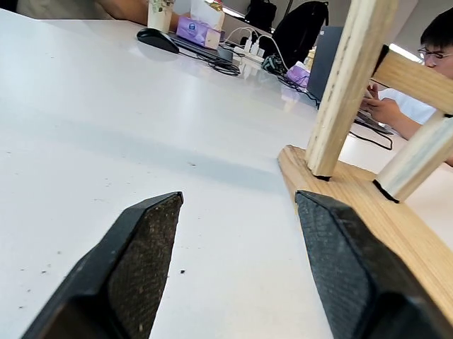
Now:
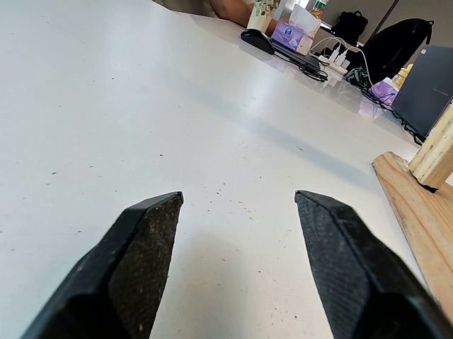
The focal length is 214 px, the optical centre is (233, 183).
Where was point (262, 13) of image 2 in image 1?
[160, 10]
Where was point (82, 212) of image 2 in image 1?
out of view
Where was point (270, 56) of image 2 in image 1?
[175, 56]
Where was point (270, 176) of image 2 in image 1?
hidden
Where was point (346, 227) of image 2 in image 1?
on the gripper
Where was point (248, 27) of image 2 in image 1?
[148, 25]
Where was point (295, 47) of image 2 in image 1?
[203, 42]
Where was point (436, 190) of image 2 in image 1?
[329, 178]
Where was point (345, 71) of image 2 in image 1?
[262, 60]
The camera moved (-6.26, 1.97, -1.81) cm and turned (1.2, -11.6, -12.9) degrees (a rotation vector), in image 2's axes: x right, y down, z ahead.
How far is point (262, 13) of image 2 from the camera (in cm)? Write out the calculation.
Match in image 1: (160, 10)
Lens distortion: small
Without the rotation = (160, 10) rotated by (-1.2, 11.6, 12.9) degrees = (244, 15)
Shift in x = 244 - 262 = -18 px
Pixels from centre = 244 - 233 = 11 px
Depth = (focal length * move right - pixels from centre * move ahead) / shift = (214 * (-6.26) - 11 * (-1.81)) / (-18) = (-1339.64 - (-19.91)) / (-18) = -1319.73 / (-18) = 73.3 cm
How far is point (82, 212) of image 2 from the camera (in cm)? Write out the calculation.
Match in image 1: out of view, so can't triangulate
Depth ~ 9.6 cm
